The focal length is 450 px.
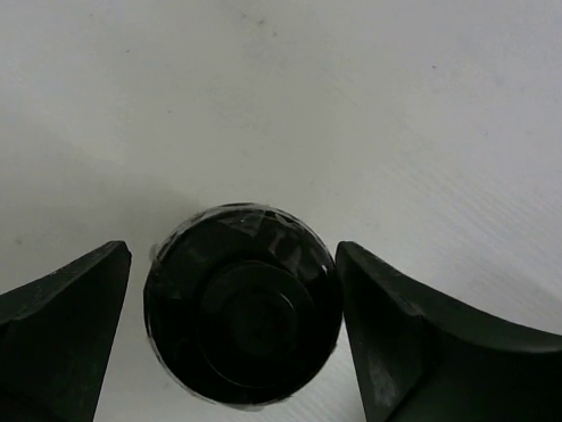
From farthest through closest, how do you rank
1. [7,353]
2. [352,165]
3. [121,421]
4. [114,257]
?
[352,165] > [121,421] > [114,257] > [7,353]

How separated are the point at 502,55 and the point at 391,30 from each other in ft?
0.223

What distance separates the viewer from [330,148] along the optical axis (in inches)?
9.72

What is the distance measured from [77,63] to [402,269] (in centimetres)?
20.9

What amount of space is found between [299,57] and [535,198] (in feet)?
0.509

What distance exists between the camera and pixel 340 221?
0.794ft

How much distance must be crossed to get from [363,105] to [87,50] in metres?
0.157

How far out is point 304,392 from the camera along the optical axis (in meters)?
0.227

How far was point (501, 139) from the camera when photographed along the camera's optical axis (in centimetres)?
26.3

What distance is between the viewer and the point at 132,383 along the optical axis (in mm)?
216

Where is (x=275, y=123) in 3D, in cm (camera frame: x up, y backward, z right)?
(4.8, -24.4, -0.3)

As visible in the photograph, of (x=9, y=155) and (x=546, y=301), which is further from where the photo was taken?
(x=546, y=301)

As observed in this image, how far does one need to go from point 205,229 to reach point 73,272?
37 millimetres

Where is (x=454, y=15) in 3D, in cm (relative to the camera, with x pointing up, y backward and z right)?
(11.7, -27.0, 10.3)

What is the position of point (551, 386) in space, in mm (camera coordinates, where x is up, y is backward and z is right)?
(-19, -51, 29)

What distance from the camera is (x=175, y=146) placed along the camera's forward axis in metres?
0.235

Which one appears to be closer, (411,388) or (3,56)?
(411,388)

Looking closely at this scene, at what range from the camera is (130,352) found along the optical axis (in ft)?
0.715

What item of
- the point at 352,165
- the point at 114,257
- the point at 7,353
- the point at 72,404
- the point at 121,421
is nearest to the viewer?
the point at 7,353

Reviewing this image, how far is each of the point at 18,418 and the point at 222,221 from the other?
0.067m

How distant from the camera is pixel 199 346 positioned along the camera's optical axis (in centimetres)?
11.5

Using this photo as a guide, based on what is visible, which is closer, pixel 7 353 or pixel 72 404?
pixel 7 353

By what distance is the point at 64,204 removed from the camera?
223 millimetres
